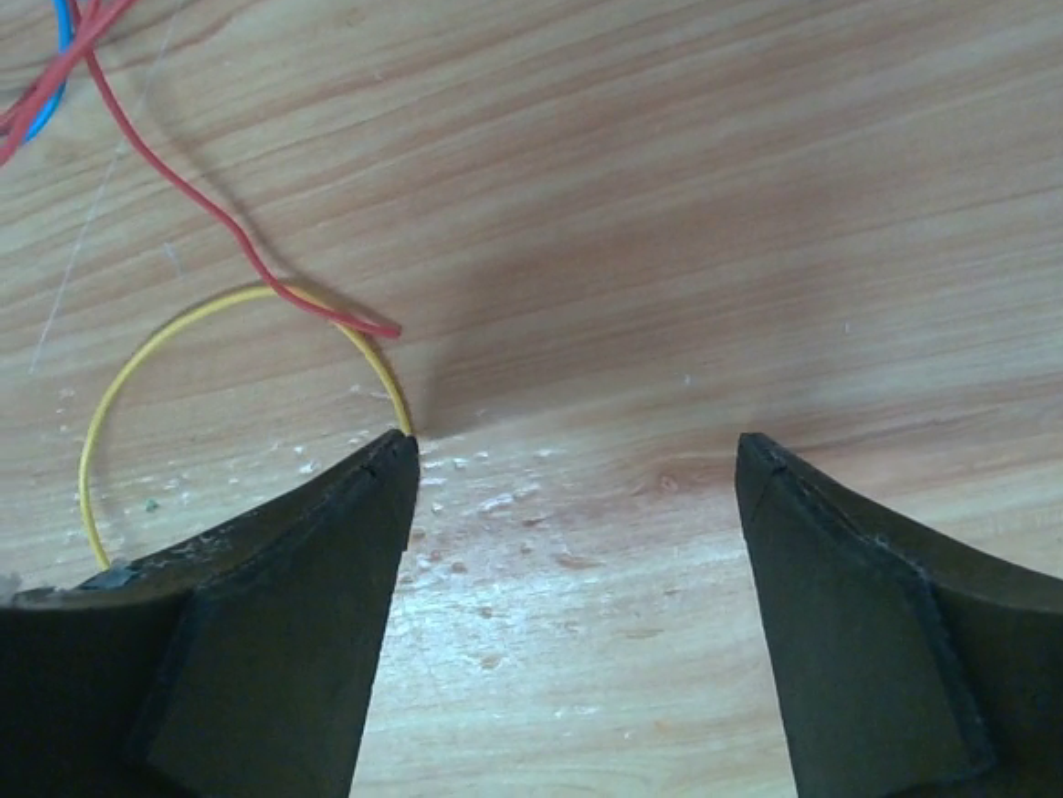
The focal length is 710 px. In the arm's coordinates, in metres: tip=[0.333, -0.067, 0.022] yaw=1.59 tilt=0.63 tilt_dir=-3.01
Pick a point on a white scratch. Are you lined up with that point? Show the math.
White scratch: at (179, 2)
Going straight down, the gripper lands at: (552, 436)
Offset right in the picture: about -0.073 m
Offset up in the picture: about 0.089 m
Picture right, in the arm's axes = (cos(yaw), sin(yaw)) = (cos(1.59), sin(1.59)) = (-0.019, 1.000)
Picture up, in the arm's axes = (-sin(yaw), cos(yaw)) = (-1.000, -0.019)
Move = offset right * picture right + offset up * picture up = -0.073 * (-0.019, 1.000) + 0.089 * (-1.000, -0.019) = (-0.088, -0.075) m
Target = tip + move = (0.333, -0.067) + (-0.088, -0.075) = (0.245, -0.142) m
Distance to move = sqrt((-0.088)^2 + (-0.075)^2) = 0.116 m
Lined up (within 0.02 m)? 0.116 >= 0.02, so no
